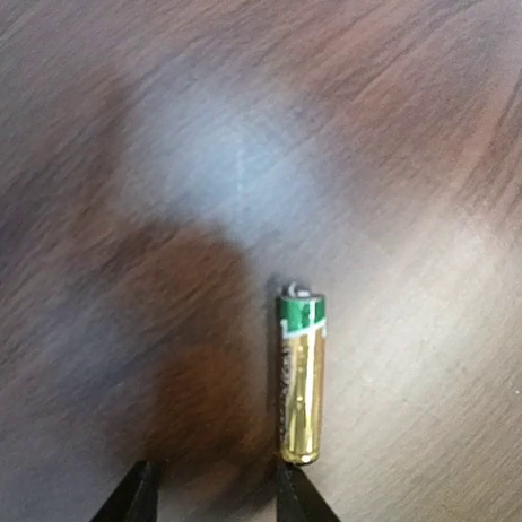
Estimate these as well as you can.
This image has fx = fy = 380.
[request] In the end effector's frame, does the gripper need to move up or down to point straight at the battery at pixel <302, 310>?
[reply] Up
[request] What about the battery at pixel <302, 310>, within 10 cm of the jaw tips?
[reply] Yes
